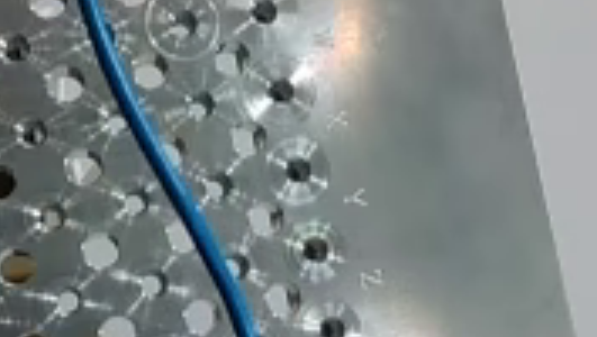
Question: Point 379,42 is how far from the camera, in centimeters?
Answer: 25.8 cm

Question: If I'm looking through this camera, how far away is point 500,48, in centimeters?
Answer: 26.5 cm

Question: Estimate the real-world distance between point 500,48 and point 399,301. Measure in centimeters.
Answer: 7.0 cm

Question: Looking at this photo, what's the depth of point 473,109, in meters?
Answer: 0.261 m

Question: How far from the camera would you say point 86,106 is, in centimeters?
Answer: 23.9 cm

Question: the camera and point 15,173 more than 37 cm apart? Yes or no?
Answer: No

